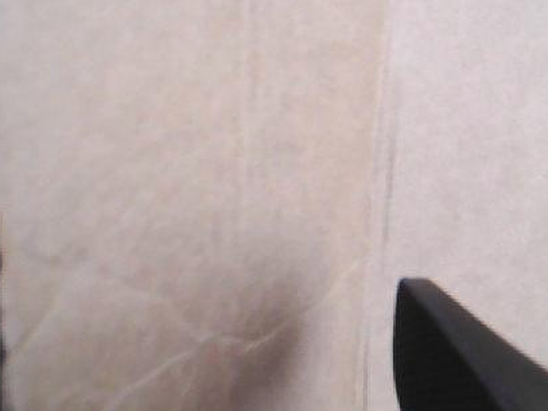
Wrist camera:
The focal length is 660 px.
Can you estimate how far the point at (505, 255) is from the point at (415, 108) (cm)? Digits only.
6.3
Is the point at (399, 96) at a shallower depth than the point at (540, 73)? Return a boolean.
true
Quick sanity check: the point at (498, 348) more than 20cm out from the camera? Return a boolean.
false
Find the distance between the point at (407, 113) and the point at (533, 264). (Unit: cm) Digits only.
7.9
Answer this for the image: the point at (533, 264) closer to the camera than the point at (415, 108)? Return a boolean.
false
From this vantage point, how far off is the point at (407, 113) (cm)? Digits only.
16.0
